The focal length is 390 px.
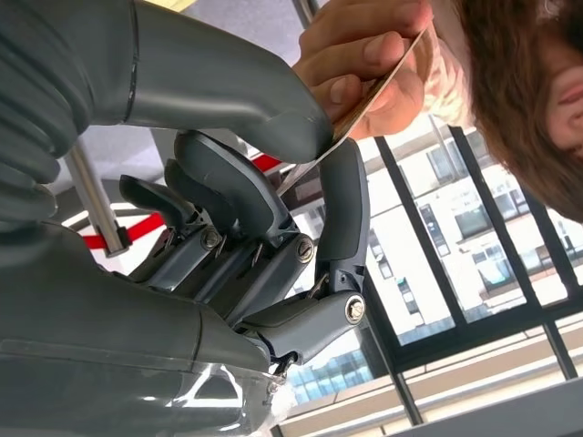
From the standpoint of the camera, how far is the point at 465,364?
285.4cm

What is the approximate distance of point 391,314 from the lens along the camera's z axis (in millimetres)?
3094

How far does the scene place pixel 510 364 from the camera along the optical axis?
270.2 cm

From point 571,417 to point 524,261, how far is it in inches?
39.19

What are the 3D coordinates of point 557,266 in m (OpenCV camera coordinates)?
(1.804, 0.325, 2.507)

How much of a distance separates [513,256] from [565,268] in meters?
0.327

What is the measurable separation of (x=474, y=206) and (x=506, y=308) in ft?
2.556

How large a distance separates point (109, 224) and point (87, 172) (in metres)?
0.210

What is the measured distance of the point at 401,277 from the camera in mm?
3098

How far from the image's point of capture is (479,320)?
272.4 centimetres

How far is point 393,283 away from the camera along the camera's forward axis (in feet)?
10.257

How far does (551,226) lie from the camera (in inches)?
100.91

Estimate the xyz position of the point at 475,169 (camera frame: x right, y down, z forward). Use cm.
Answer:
(140.9, -37.2, 288.8)

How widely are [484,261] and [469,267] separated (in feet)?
0.367

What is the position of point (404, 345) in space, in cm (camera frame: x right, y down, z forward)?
(89.2, 99.7, 299.4)

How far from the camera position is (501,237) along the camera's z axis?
2737 mm

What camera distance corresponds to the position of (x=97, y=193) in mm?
1363

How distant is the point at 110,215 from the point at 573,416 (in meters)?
2.625
